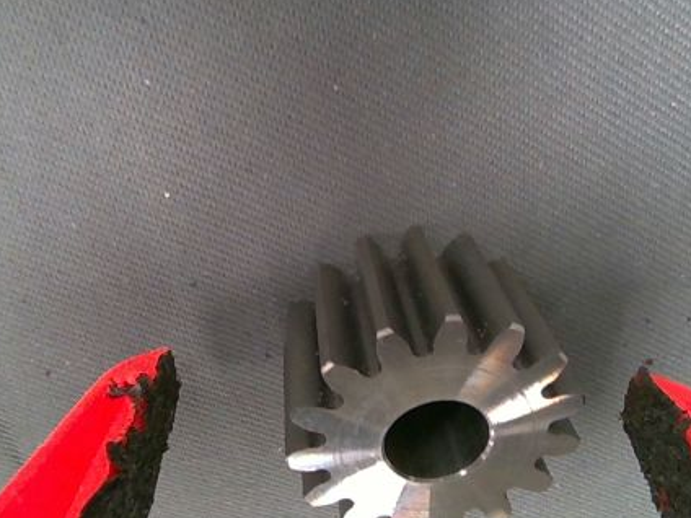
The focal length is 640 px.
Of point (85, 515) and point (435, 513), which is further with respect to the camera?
point (435, 513)

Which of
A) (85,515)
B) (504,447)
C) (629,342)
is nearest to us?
(85,515)

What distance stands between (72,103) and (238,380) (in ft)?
0.181

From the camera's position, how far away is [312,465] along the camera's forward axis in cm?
8.9

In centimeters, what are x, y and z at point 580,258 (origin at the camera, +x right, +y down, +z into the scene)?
(4.0, 0.0, 10.9)

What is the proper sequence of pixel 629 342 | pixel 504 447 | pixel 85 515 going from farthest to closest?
pixel 629 342, pixel 504 447, pixel 85 515

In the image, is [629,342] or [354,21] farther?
[629,342]

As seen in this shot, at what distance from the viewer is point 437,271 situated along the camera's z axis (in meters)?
0.094

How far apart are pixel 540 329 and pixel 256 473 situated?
0.068 m

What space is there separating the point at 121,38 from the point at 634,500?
14.1cm

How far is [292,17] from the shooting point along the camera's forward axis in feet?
0.278

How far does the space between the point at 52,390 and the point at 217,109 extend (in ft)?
0.197

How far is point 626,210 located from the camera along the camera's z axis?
105 millimetres

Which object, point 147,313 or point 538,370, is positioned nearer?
point 538,370

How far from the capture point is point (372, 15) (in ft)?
0.281

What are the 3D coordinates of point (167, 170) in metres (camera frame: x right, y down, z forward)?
(-0.026, -0.013, 0.094)

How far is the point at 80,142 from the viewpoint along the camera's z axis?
0.296 feet

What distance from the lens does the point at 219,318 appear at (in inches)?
4.26

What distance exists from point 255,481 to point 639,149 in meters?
0.095

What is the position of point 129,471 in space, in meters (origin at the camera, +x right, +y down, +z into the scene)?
(-0.026, 0.026, 0.077)

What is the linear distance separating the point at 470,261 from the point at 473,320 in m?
0.012

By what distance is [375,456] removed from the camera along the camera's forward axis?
89mm

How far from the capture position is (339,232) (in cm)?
10.2
